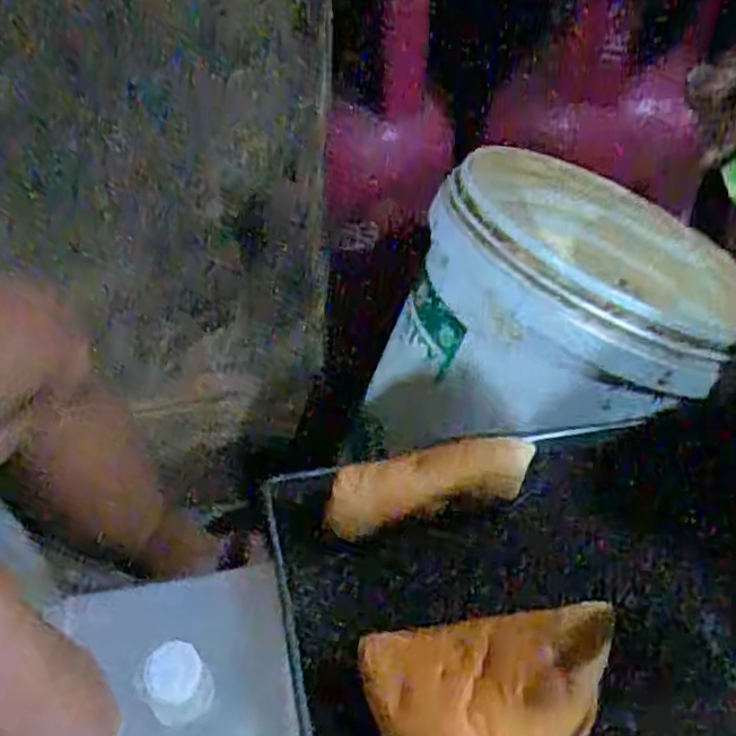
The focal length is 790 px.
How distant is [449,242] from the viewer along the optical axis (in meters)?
0.706

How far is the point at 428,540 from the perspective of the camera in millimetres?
537

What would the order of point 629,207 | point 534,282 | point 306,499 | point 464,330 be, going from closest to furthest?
1. point 306,499
2. point 534,282
3. point 464,330
4. point 629,207

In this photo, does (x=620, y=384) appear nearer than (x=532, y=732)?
No

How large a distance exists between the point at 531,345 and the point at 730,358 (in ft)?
0.504

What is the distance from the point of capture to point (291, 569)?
0.550 meters

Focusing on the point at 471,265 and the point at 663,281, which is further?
the point at 663,281

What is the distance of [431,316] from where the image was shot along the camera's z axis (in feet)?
2.380

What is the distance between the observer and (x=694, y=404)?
626mm

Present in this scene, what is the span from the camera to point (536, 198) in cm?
93.4

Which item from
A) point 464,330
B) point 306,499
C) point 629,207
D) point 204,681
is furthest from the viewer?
point 629,207

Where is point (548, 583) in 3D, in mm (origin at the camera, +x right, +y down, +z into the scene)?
(118, 141, 518)

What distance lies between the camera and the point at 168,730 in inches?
18.77

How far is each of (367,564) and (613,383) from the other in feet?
0.845

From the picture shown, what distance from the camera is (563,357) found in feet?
2.143

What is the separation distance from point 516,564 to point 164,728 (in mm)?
243

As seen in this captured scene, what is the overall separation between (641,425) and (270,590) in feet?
1.083

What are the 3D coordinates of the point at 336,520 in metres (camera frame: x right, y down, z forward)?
(-0.022, 0.108, 0.555)

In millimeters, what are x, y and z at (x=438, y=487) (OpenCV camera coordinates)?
(49, 82, 543)

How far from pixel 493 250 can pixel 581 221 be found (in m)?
0.346

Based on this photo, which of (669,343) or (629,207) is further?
(629,207)

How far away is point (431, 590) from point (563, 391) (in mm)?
236

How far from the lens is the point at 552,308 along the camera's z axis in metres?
0.626
